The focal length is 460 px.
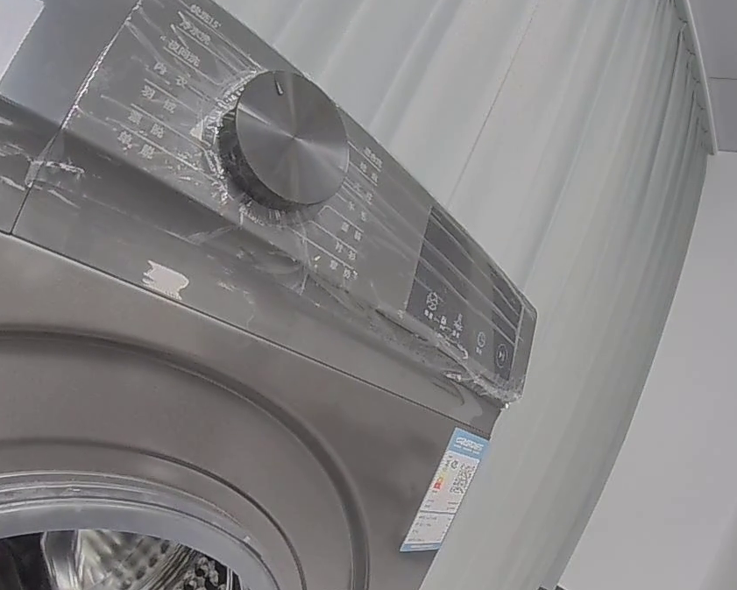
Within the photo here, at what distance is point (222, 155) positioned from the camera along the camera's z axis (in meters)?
0.177

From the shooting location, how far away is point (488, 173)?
3.289 ft

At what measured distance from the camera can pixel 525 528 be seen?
1.498 m

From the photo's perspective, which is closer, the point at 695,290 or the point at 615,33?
the point at 615,33

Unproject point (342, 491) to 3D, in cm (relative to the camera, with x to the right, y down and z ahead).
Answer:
(-1.7, 12.4, 26.9)

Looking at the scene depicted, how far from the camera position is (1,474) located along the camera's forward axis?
14.5cm

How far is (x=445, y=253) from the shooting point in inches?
11.56

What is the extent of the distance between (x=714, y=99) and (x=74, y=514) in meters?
3.314

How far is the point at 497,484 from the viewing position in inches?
49.15

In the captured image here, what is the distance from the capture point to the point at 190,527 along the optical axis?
19.9cm

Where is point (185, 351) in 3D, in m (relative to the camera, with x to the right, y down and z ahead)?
(-0.078, 0.022, 0.185)

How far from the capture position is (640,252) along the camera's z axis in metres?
1.742

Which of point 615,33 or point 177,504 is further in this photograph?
point 615,33

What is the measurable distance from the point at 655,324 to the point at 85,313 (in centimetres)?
249.1

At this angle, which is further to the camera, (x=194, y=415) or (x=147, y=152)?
(x=194, y=415)

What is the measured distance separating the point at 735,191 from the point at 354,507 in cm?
319.6

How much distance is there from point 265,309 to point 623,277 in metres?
1.774

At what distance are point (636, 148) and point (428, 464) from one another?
1733 mm

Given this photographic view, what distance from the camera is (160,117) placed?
161mm

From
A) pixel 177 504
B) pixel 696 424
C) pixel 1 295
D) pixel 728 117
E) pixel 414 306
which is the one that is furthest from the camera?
pixel 728 117

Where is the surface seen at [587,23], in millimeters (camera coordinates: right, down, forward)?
(639, -845, 1233)

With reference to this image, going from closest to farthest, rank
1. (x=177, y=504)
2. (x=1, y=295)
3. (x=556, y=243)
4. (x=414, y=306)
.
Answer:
1. (x=1, y=295)
2. (x=177, y=504)
3. (x=414, y=306)
4. (x=556, y=243)

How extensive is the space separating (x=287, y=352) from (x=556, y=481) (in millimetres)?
1738
